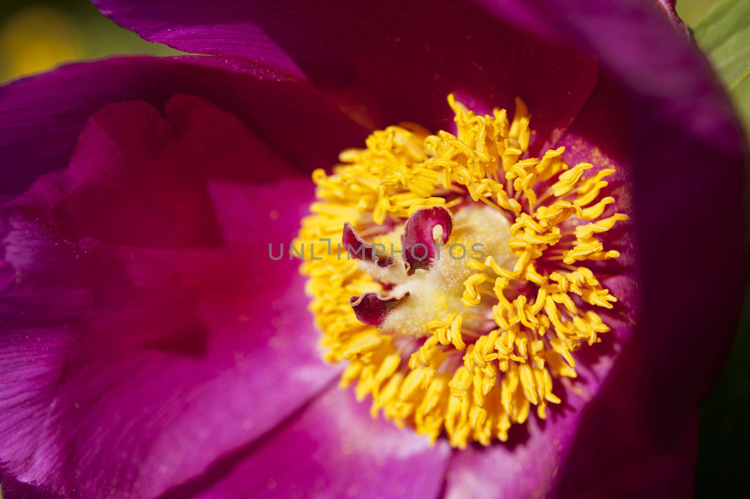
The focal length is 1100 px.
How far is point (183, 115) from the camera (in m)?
0.149
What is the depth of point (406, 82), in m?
0.147
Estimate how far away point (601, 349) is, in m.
0.140
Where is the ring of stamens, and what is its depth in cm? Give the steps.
Pixel: (493, 293)
Endpoints: (451, 443), (475, 116)
Size in pixels = sqrt((475 - 451)^2 + (443 - 116)^2) = 328 px
True size: about 4.3 cm
Depth = focal length * true size / size in pixels = 1100 * 4.3 / 328 = 14.4 cm
